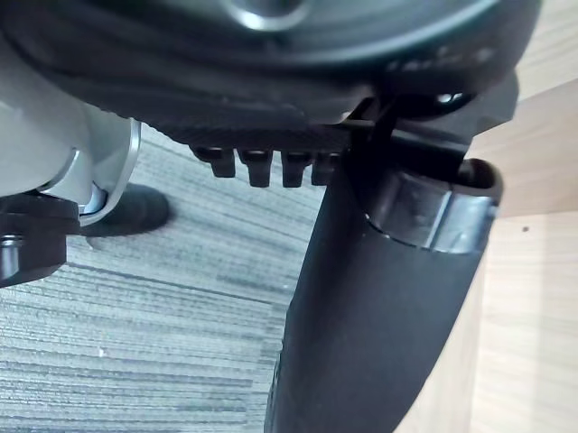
- What's the spatial distance between pixel x=83, y=23 and the wood panel at pixel x=533, y=316? Roughly is fine. Tell me briefly.
- Estimated: 71 cm.
- hey which is further back, pixel x=94, y=378 or the wood panel at pixel x=533, y=316
Tell me briefly.
- Looks like the wood panel at pixel x=533, y=316.
- What's the camera's distance to pixel x=396, y=167? Roughly is fine. Tell me briefly.
- Roughly 4 cm.
- What's the camera's distance to pixel x=83, y=23? Roughly is fine. Answer in a sentence.
- Pixel x=83, y=23 sits about 4 cm away.
- Farther one, pixel x=454, y=404 or pixel x=473, y=127? Answer in a sentence.
- Pixel x=454, y=404 is further.
- Which is the closer of the two, pixel x=461, y=338 or pixel x=141, y=345? Answer in a sentence.
- Pixel x=141, y=345 sits closer.
- Any idea how far pixel x=141, y=345 is from pixel x=473, y=127? Roughly is fine. Tell me briefly.
- About 44 cm, straight-line.
